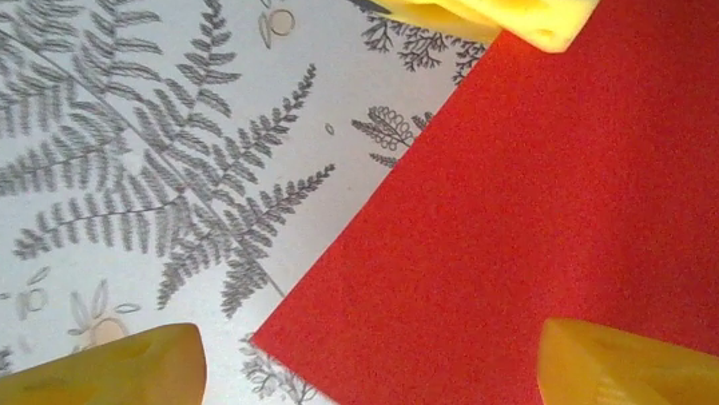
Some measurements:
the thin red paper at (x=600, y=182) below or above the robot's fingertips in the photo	above
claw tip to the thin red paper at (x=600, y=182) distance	0.07 metres
